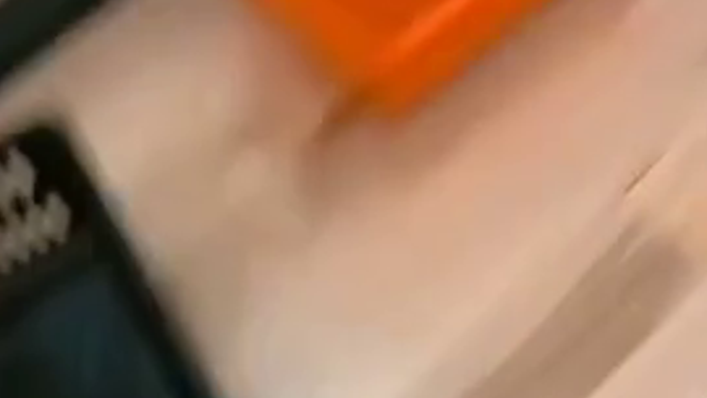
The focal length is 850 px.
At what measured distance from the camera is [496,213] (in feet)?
0.95

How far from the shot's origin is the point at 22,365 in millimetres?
274

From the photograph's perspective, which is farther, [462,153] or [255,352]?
[462,153]

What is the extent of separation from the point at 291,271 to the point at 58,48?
0.13 m

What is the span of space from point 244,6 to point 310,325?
0.13 metres

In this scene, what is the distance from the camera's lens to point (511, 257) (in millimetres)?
283

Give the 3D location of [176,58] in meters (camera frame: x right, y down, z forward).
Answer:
(-0.065, -0.051, 0.321)

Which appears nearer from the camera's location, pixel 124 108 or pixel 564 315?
pixel 564 315

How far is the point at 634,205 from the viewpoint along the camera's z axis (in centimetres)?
28.8

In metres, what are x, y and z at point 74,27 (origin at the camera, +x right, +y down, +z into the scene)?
(-0.105, -0.064, 0.328)

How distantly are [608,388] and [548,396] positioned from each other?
0.063ft

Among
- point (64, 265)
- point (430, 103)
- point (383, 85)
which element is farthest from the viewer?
point (430, 103)

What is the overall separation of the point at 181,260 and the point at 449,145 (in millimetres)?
100

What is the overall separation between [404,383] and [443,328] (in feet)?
0.07

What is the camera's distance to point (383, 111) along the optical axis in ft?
0.98

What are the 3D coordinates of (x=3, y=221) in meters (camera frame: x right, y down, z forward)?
(-0.111, 0.007, 0.269)

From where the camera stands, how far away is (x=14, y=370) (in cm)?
27.3

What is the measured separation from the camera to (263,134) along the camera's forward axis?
12.06 inches

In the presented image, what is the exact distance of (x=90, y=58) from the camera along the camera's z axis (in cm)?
32.2

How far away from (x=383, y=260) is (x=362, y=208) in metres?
0.02

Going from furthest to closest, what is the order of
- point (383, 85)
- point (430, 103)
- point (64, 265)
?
point (430, 103) > point (64, 265) > point (383, 85)

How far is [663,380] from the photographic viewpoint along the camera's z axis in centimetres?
26.3

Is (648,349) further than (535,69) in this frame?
No
